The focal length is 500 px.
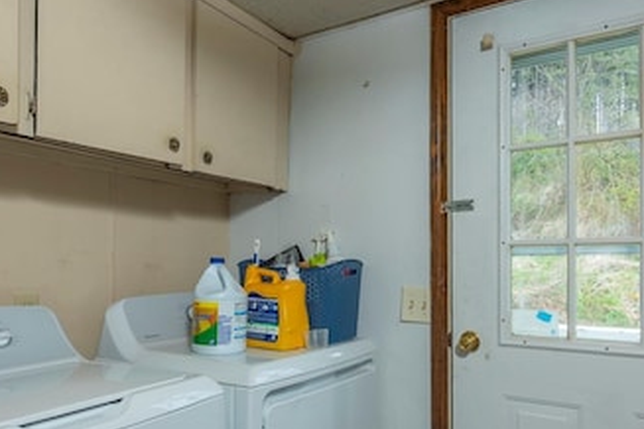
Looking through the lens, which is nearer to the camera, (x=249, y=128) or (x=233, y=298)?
(x=233, y=298)

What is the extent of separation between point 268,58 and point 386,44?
1.49ft

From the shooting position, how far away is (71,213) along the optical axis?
5.34ft

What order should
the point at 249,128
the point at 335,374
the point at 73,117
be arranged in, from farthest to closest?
the point at 249,128 → the point at 335,374 → the point at 73,117

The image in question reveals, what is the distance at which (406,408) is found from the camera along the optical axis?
5.61ft

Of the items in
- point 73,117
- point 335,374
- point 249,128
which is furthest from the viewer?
point 249,128

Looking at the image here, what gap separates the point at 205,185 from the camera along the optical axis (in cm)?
207

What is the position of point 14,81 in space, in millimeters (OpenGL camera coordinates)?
(-709, 299, -1191)

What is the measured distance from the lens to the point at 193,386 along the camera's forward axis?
3.62ft

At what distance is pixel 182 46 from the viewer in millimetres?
1621

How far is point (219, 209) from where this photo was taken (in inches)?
86.0

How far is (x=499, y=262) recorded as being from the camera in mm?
1600

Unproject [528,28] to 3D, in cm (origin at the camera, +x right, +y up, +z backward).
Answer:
(66, 58, -165)

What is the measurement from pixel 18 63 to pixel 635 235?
167 cm

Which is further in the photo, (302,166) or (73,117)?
(302,166)

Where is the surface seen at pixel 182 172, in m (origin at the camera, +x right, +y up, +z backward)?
(-0.47, 0.13, -1.69)

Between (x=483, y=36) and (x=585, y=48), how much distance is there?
1.04 feet

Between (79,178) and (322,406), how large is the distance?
107cm

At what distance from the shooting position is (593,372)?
1.43 m

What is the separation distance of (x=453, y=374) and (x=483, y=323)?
0.67 ft

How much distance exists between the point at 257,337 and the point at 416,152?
33.4 inches

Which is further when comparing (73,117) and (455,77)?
(455,77)

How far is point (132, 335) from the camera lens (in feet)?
4.91
